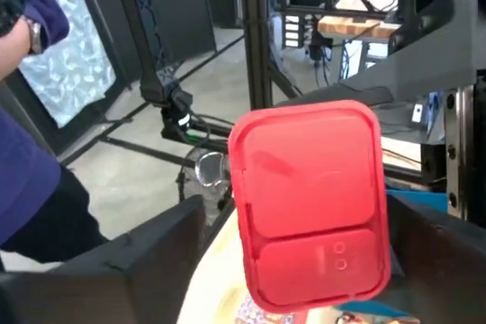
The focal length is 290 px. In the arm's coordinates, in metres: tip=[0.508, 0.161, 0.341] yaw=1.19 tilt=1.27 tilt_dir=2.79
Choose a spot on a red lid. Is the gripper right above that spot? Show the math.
Red lid: pixel (306, 166)
Going straight down, the gripper lands at: (301, 210)
Offset right in the image: about 0.002 m
Offset up in the image: about -0.008 m (measured in the arm's xy plane; from this camera angle, the point appears above the landing spot)
Image right, in the arm's axes = (cos(yaw), sin(yaw)) = (cos(1.19), sin(1.19)) = (0.372, 0.928)
Image up, in the arm's axes = (-sin(yaw), cos(yaw)) = (-0.928, 0.372)
Move = offset right * image right + offset up * image up = 0.002 * (0.372, 0.928) + (-0.008) * (-0.928, 0.372) = (0.008, -0.001) m
Goal = tip + move = (0.508, 0.161) + (0.008, -0.001) = (0.516, 0.160) m
Length of the move = sqrt(0.008^2 + (-0.001)^2) = 0.008 m
Lined up (within 0.02 m)? 0.008 < 0.02, so yes
